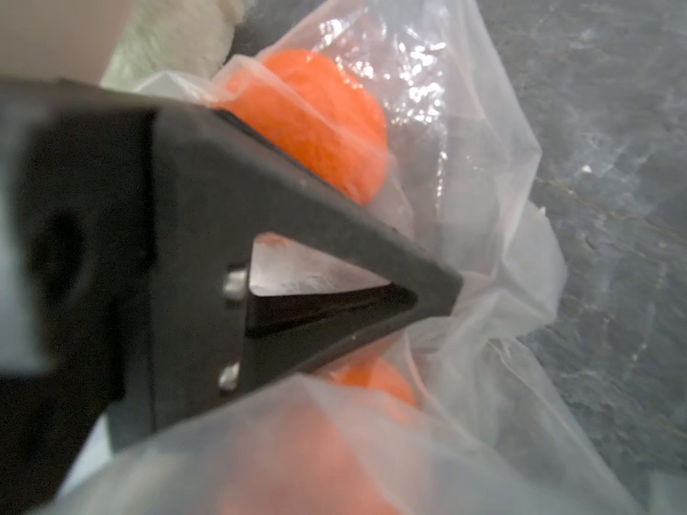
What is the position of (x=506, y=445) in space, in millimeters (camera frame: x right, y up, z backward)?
(59, -64, -106)

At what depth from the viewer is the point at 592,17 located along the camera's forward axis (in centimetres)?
13.2

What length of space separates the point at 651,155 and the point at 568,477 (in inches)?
4.56

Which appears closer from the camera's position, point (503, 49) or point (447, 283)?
point (447, 283)

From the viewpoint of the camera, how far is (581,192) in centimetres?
11.8

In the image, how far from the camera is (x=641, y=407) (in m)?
0.100

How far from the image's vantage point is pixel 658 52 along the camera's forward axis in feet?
0.402

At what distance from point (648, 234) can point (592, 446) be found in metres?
0.074

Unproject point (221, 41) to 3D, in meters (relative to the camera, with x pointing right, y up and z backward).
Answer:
(-0.079, 0.130, -0.184)

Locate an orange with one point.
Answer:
(319,125)

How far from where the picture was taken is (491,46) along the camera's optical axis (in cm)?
14.1

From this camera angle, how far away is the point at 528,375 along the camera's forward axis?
109mm

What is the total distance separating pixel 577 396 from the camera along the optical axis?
4.13 inches

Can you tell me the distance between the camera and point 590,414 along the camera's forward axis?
10.3 cm

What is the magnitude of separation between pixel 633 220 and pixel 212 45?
23.3 cm

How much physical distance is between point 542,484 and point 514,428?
1.7cm

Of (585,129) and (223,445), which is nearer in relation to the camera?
(223,445)
